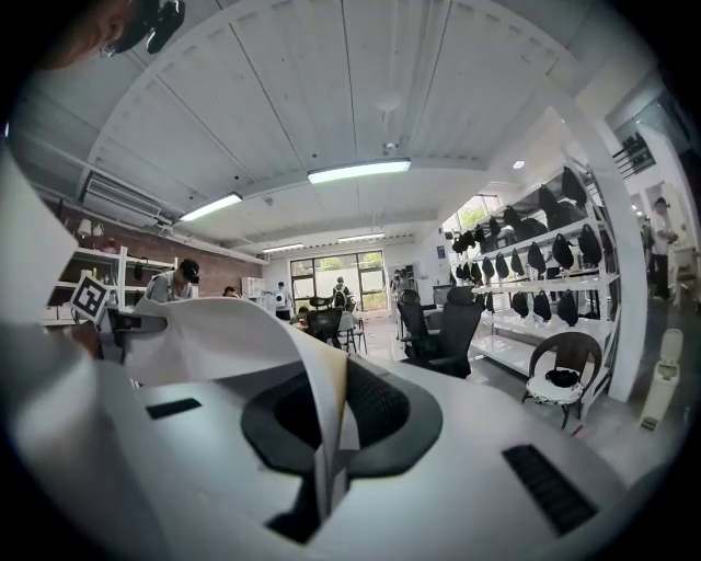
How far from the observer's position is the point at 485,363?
1.703 m

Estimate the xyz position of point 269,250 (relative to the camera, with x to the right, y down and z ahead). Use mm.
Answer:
(-2176, -663, 4322)

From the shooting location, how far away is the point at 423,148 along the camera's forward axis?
1.727 meters

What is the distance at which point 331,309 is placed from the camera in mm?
1966

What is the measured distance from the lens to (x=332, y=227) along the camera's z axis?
152.66 inches

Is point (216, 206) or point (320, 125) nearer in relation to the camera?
point (320, 125)

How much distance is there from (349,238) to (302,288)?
6.686 ft

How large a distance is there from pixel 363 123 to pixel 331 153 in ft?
1.837

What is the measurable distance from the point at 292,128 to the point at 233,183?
4.186ft

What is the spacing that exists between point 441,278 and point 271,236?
5.002m

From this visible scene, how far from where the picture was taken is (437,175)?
224.8 centimetres

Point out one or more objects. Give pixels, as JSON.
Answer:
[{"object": "cloth", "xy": [220, 330]}]

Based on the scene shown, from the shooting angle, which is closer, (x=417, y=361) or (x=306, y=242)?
(x=417, y=361)

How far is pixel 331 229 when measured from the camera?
3.878 metres

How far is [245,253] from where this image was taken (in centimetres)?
470.1

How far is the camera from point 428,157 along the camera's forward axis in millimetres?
1877

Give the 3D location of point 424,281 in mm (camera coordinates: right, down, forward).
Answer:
(2267, 202, 4679)
